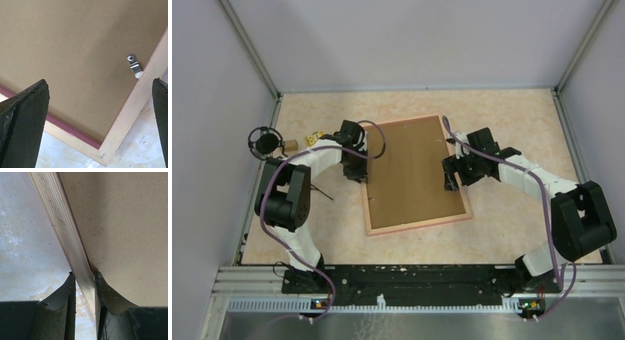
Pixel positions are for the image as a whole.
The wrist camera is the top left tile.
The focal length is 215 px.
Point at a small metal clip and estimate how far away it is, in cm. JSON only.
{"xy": [134, 66], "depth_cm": 19.8}
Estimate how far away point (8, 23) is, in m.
0.222
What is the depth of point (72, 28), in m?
0.205
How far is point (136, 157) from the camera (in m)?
0.228
